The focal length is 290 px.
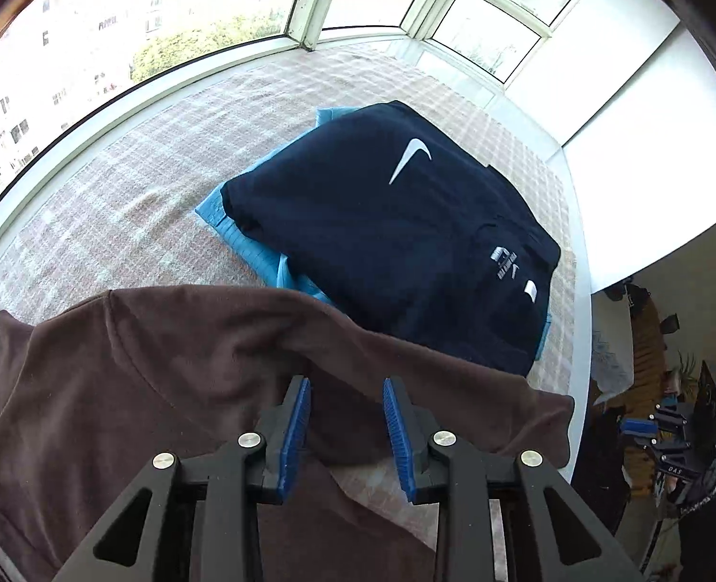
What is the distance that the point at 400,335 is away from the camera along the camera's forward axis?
164 millimetres

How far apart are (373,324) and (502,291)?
106 mm

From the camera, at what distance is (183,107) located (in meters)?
0.259

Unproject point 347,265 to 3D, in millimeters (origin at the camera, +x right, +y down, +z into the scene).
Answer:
(-6, -15, 170)

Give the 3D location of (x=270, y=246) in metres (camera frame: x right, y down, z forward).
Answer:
(-0.053, -0.027, 0.172)

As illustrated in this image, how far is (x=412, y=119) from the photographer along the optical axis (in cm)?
24.8

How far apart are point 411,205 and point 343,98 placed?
0.267 m

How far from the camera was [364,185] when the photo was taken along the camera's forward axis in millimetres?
194

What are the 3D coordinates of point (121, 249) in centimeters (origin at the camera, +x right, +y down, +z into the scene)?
(-19.0, -3.6, 17.7)

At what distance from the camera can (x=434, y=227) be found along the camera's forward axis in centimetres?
20.1

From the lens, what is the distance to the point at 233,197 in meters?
0.164

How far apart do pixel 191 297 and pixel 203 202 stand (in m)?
0.069

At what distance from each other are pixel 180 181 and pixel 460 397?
0.936 feet

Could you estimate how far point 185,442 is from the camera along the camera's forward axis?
0.139 meters

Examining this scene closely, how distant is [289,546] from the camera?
0.412ft

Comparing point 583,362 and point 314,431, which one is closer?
point 314,431

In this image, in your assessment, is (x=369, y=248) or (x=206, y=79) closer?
(x=369, y=248)

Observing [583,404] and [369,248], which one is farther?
[583,404]

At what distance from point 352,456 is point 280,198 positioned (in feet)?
0.573

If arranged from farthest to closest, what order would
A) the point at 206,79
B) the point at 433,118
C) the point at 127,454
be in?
the point at 433,118 → the point at 206,79 → the point at 127,454

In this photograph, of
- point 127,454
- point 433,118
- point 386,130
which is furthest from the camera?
point 433,118

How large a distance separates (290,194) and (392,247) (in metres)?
0.073

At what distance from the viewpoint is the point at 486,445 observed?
6.79 inches
